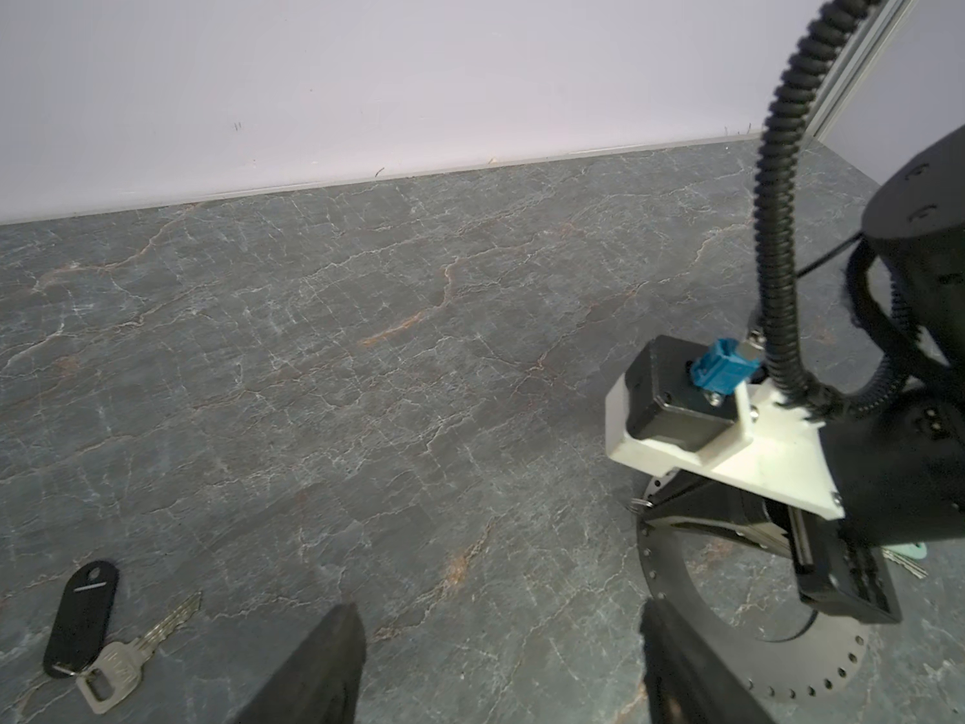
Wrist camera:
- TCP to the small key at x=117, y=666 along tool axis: 0.066 metres
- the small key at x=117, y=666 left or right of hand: left
